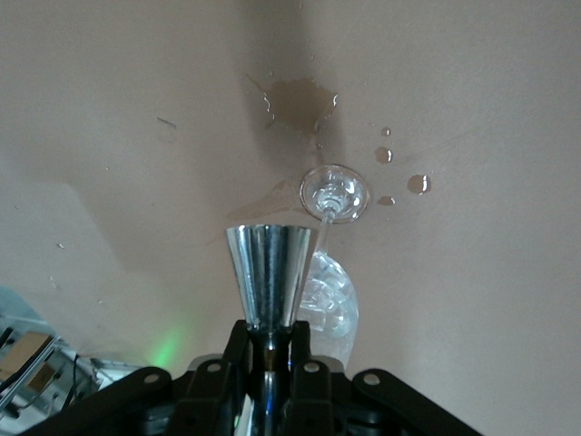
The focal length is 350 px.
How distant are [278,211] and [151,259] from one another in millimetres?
228

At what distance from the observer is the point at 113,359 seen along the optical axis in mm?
790

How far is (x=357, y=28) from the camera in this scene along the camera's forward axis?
0.250 metres

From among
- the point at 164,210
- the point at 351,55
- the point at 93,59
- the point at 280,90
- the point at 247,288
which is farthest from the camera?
the point at 164,210

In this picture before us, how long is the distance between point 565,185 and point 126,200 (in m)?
0.451

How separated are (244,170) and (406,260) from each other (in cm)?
19.8

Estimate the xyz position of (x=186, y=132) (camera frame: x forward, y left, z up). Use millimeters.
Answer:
(343, 104, 88)

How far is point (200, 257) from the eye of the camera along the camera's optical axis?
467mm

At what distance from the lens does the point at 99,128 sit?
36.6 centimetres

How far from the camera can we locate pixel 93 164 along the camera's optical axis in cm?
40.3

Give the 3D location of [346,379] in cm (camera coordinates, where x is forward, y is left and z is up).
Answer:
(11.9, -1.8, -5.4)

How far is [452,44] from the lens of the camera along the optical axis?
0.242m

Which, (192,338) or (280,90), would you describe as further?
(192,338)

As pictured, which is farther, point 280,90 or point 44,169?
point 44,169

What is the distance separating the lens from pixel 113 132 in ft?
1.198

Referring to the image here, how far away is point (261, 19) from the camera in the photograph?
26.1 cm

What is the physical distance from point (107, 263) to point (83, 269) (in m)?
0.062

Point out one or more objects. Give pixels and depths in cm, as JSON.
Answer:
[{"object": "shiny metal jigger", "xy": [266, 273], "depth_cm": 13.7}]
